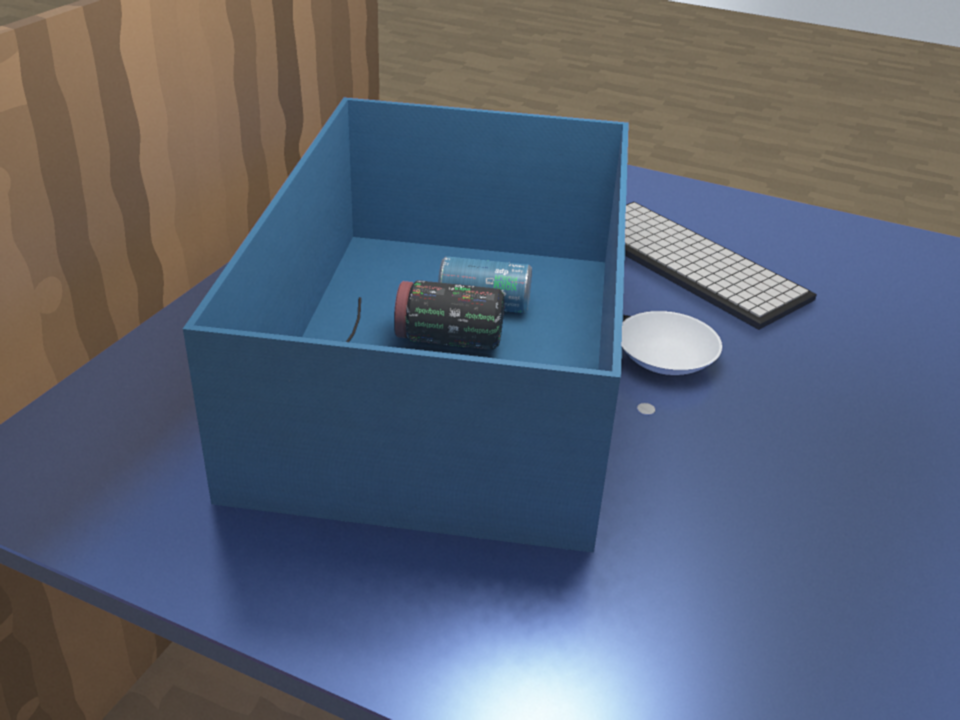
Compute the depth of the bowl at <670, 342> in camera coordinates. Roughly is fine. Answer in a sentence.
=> The bowl at <670, 342> sits about 1.3 m away.
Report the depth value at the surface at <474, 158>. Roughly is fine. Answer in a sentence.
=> That's 1.4 m.
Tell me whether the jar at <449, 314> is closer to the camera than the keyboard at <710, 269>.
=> yes
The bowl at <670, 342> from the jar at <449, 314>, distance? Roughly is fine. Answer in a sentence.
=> It's about 0.3 m.
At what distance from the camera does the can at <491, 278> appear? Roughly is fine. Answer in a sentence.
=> It's 1.3 m away.
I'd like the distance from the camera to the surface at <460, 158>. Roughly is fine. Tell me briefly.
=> Estimated at 1.4 m.
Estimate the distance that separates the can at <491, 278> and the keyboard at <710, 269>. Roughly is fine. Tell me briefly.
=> Roughly 0.3 m.
